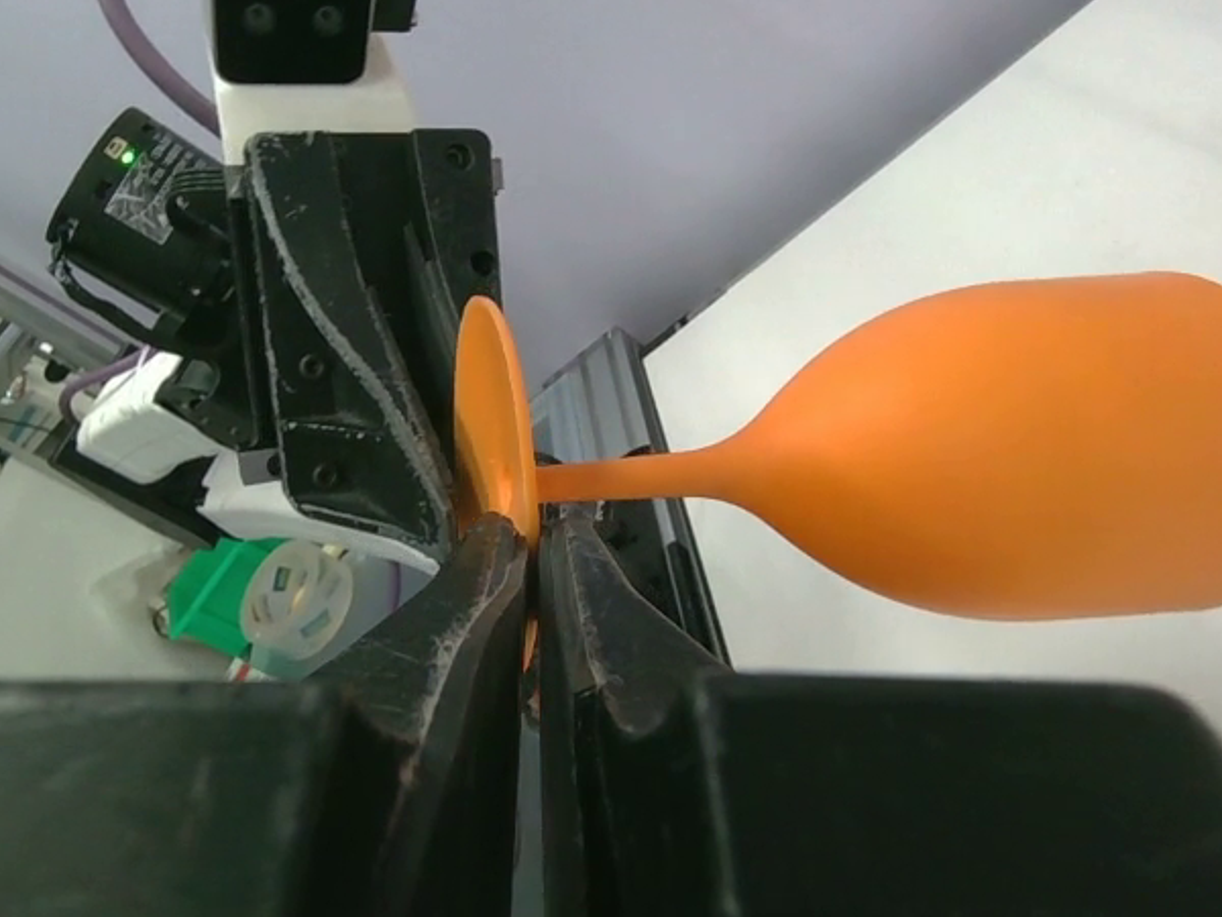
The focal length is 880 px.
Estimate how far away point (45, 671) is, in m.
2.211
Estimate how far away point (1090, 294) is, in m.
0.164
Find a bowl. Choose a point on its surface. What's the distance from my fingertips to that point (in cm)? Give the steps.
Where the fingertips would meet: at (532, 540), depth ≈ 14.9 cm
Bowl: at (1035, 447), depth ≈ 14.9 cm
Ahead = object depth − fingertip depth = 14.9 − 14.9 = 0.0 cm
Right of the fingertips ≈ 8.6 cm
Down from the fingertips ≈ -1.6 cm
Total distance = √(ahead² + right² + down²) = √(0.0² + 8.6² + (-1.6)²) = 8.7 cm
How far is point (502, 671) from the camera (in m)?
0.099
